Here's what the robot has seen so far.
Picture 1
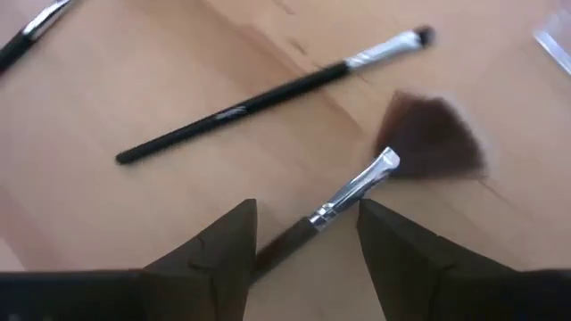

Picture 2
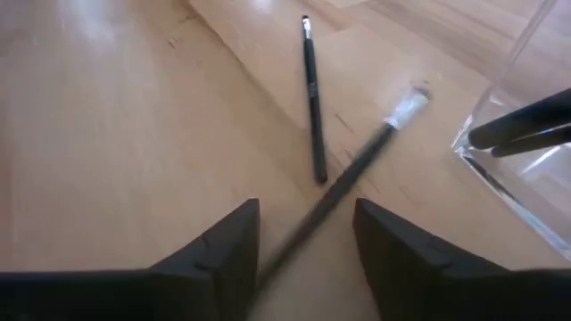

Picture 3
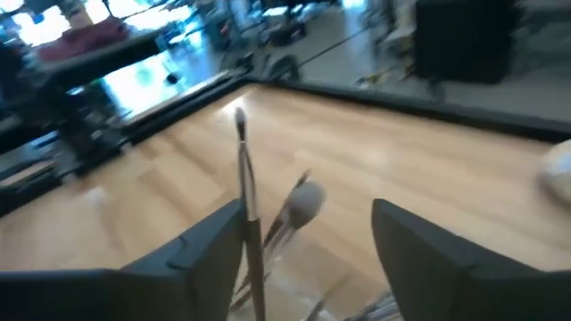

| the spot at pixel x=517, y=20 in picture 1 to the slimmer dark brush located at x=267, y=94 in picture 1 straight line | 10.1cm |
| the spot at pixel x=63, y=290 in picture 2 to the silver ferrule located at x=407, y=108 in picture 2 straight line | 15.3cm |
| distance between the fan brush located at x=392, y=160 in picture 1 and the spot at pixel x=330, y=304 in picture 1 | 5.6cm |
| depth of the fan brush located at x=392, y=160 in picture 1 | 10.7cm |
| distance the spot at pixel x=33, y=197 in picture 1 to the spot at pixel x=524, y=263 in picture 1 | 18.9cm |
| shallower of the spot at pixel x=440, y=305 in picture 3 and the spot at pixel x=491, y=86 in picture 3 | the spot at pixel x=440, y=305 in picture 3 |
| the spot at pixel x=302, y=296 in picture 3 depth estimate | 23.6cm |
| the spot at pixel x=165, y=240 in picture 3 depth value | 33.1cm |
